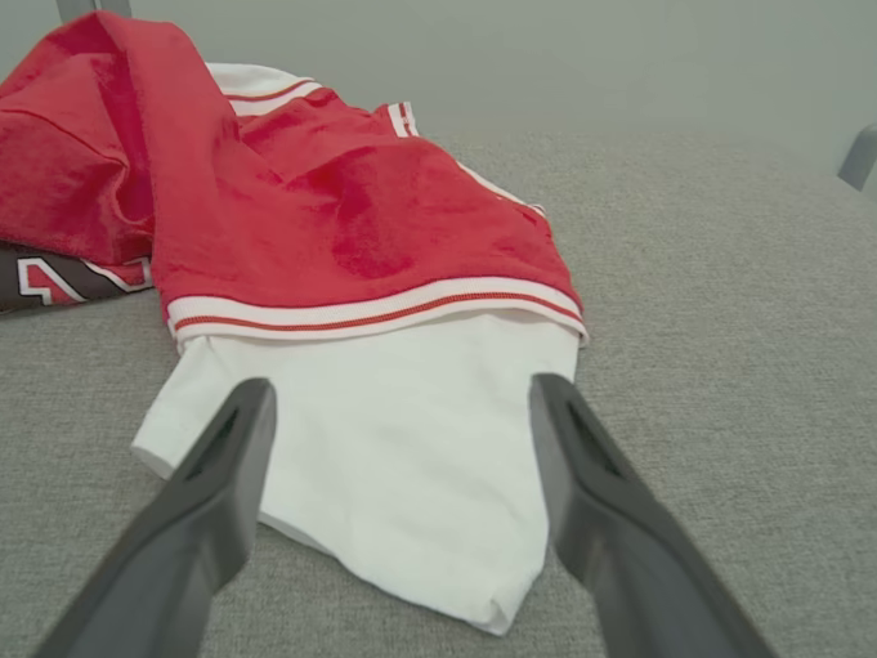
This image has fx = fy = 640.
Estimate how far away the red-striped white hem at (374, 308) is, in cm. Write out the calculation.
Physical span ≈ 15.5 cm
Endpoints: (166, 310), (578, 308)
Span in pixels = sqrt((578 - 166)^2 + (310 - 308)^2) = 412 px
Depth = focal length * physical span / span in pixels = 640 * 15.5 / 412 = 24.1 cm
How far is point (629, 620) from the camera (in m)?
0.069
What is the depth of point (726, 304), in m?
0.281
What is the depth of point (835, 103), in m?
0.832
